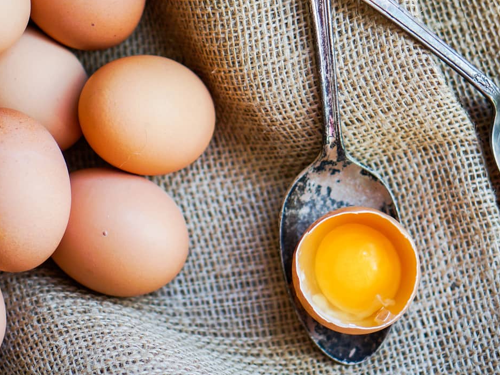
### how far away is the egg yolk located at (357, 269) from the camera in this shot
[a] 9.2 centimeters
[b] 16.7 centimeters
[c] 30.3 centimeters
[c] 30.3 centimeters

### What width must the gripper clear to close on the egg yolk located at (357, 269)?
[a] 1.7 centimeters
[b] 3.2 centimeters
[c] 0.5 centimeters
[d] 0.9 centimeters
[b] 3.2 centimeters

